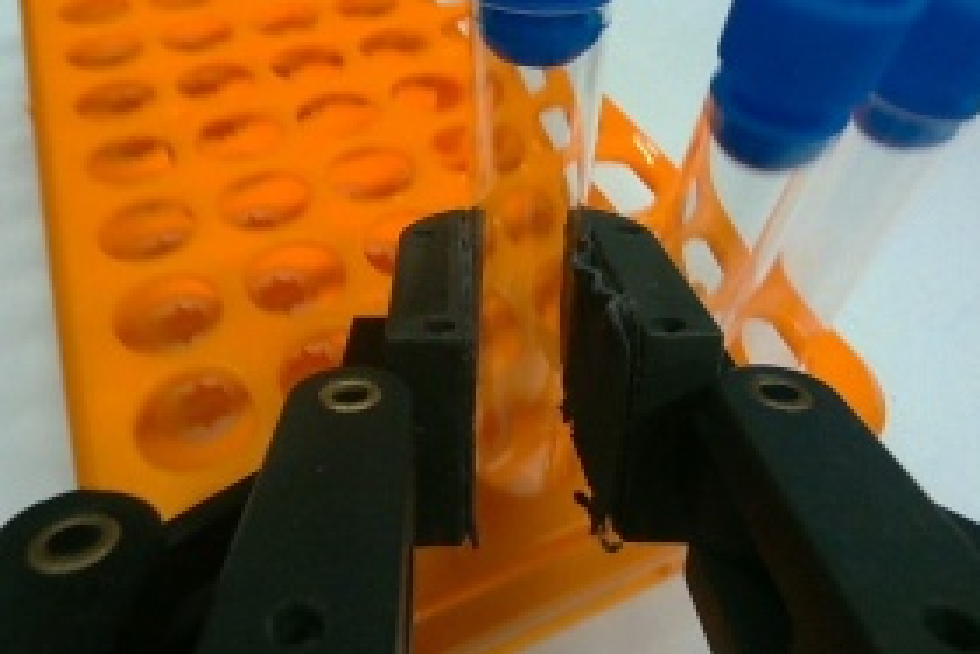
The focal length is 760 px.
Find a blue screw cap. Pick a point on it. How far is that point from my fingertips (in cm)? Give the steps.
Where the fingertips would meet: pixel (513, 303), depth ≈ 11.4 cm
Blue screw cap: pixel (827, 5), depth ≈ 6.7 cm
Ahead = object depth - fingertip depth = 6.7 - 11.4 = -4.7 cm
Right of the fingertips ≈ 2.4 cm
Down from the fingertips ≈ -2.9 cm
Total distance = √(ahead² + right² + down²) = √((-4.7)² + 2.4² + (-2.9)²) = 6.0 cm
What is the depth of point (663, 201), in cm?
15.4
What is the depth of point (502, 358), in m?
0.088
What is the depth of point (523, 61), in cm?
6.8
